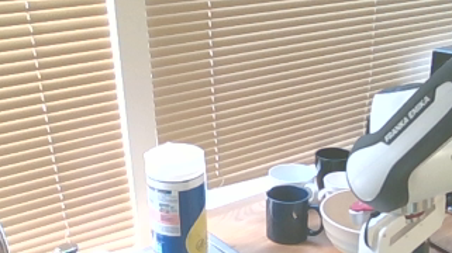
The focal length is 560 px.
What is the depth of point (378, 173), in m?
0.652
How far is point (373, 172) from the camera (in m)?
0.656
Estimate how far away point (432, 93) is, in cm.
56.2
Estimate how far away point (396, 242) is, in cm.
80.3
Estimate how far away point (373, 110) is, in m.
0.769
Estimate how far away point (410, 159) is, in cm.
60.8
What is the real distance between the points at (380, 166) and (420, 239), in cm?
26.3
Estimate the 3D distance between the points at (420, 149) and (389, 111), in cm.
16.9
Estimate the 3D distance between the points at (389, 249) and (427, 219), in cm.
11.1
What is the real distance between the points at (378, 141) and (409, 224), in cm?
23.4
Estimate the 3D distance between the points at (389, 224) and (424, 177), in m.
0.139
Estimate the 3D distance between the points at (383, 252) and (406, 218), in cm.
6.5
